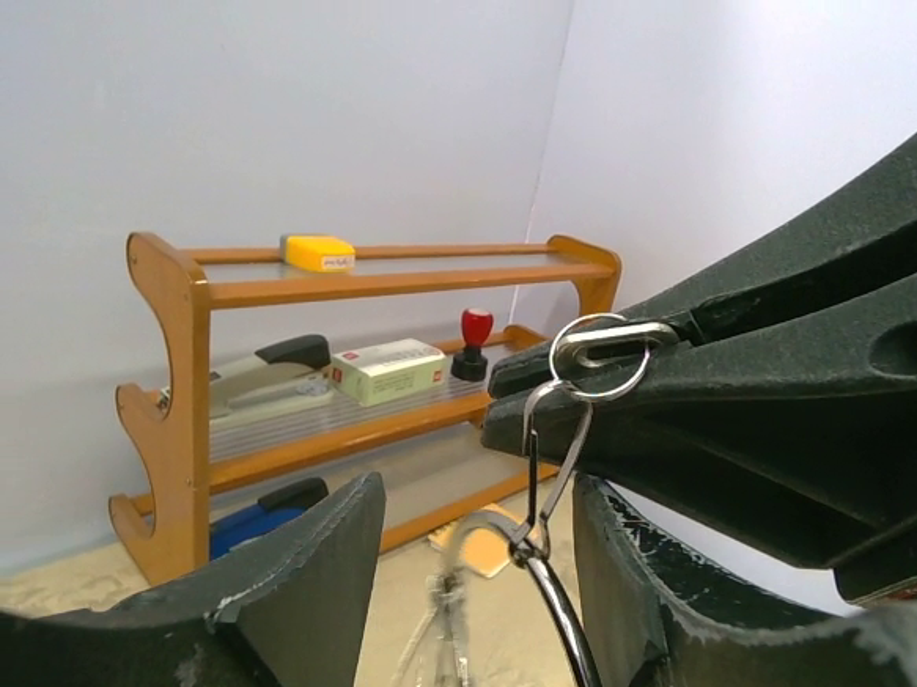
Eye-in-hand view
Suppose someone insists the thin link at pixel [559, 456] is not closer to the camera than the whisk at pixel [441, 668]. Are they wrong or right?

wrong

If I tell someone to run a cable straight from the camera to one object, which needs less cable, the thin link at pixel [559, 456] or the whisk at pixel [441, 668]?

the thin link

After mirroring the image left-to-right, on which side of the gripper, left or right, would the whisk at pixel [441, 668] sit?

right

